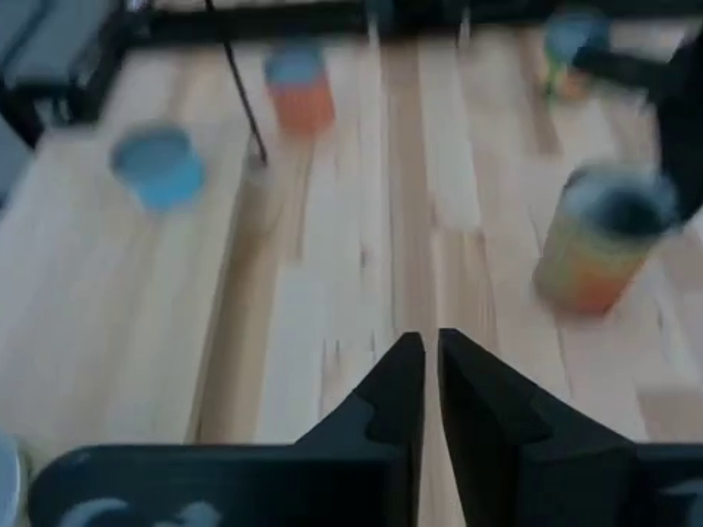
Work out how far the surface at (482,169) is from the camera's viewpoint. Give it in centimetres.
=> 44.4cm.
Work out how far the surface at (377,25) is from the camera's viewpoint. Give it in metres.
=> 0.580m.
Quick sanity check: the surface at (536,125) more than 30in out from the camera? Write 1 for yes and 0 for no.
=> 0
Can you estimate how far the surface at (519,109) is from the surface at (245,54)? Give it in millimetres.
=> 336mm.
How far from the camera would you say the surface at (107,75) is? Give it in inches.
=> 22.7in.
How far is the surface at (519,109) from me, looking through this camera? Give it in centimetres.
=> 48.6cm.
